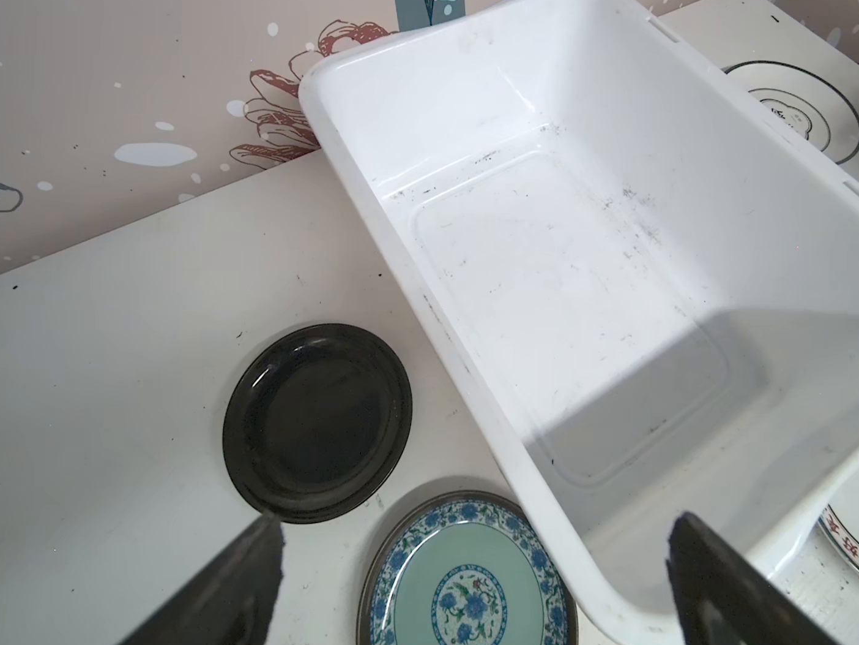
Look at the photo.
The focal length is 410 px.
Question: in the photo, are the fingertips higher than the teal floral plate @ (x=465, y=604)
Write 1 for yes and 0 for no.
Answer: 1.

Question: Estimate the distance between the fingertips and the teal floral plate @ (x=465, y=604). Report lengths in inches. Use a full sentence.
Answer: The gap from the gripper tips to the teal floral plate @ (x=465, y=604) is around 10.2 inches.

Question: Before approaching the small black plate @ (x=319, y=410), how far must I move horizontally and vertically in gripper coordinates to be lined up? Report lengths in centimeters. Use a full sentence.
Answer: To center the small black plate @ (x=319, y=410) on the tool axis, the gripper moves 12.7 centimeters to the left and 15.0 centimeters down.

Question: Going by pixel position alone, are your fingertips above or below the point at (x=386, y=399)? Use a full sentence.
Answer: The fingertips appear below the point at (x=386, y=399) in the image.

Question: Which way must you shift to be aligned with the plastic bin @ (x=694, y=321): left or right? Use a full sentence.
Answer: To grasp the plastic bin @ (x=694, y=321), the jaws have to slide right.

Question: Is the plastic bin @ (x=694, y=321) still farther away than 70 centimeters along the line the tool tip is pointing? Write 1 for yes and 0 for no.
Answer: 0

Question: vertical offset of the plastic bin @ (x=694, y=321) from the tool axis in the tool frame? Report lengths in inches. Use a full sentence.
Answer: The up/down move of the end effector in its own frame that lines it up with the plastic bin @ (x=694, y=321) is 4.5 inches down.

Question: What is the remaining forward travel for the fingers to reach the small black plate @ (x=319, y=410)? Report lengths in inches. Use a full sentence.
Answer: Along the tool axis, the small black plate @ (x=319, y=410) sits beyond the tool tip by 8.4 inches.

